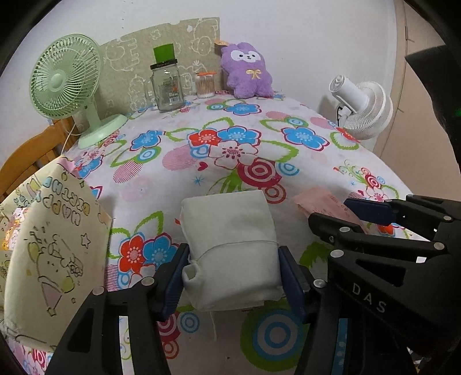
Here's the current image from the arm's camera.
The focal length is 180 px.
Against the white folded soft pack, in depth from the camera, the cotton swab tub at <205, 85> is farther.
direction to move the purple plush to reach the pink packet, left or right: right
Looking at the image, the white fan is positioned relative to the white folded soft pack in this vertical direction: up.
